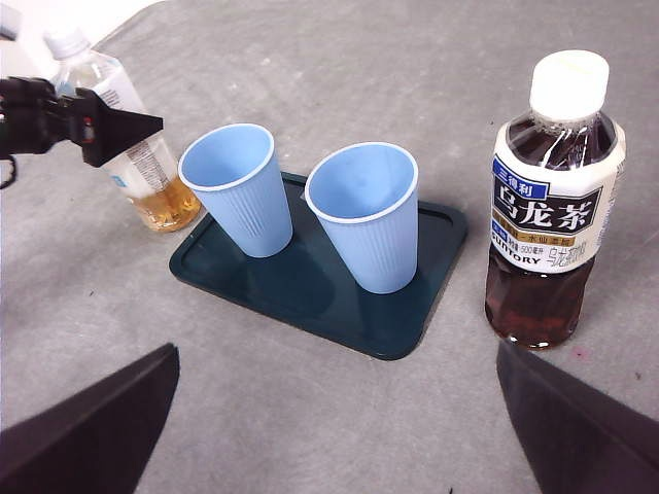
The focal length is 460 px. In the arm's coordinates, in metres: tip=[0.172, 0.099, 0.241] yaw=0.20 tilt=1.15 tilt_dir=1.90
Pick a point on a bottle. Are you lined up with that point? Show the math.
Bottle: at (154, 184)
Where the gripper would land, going straight down: below the picture
Offset right in the picture ≈ -0.228 m
Offset up in the picture ≈ 0.302 m
Picture right, in the arm's axes = (cos(yaw), sin(yaw)) = (cos(0.20), sin(0.20)) = (0.980, 0.199)
Picture up, in the arm's axes = (-sin(yaw), cos(yaw)) = (-0.199, 0.980)
Move = offset right * picture right + offset up * picture up = -0.228 * (0.980, 0.199) + 0.302 * (-0.199, 0.980) = (-0.284, 0.251) m
Target = tip + move = (0.172, 0.099) + (-0.284, 0.251) = (-0.112, 0.350) m
Length of the move = sqrt((-0.284)^2 + 0.251^2) = 0.379 m
Lined up (within 0.02 m)? 0.379 >= 0.02, so no
